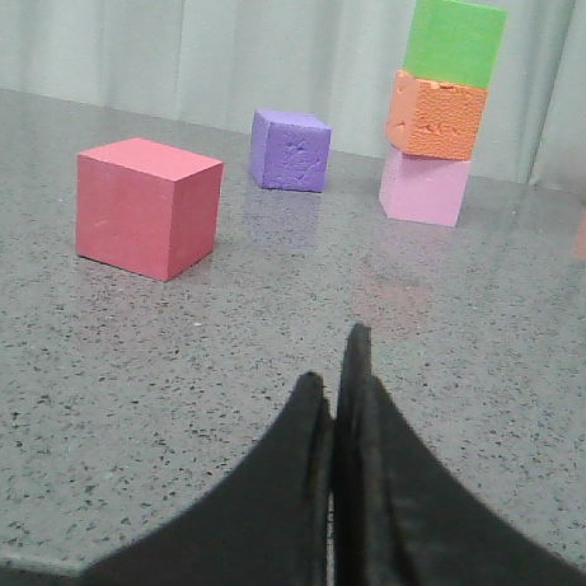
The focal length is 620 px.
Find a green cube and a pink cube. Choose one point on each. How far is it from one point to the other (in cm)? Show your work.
Green cube: pixel (453, 45), depth ~ 49.0 cm
Pink cube: pixel (148, 193), depth ~ 34.0 cm
Gap across the image ~ 23.5 cm
Depth gap = 49.0 - 34.0 = 15.0 cm
Total distance = sqrt(gap across the image**2 + depth gap**2) = sqrt(23.5**2 + 15.0**2) = 27.9 cm
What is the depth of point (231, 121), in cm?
76.2
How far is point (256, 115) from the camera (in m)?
0.575
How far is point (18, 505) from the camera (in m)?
0.197
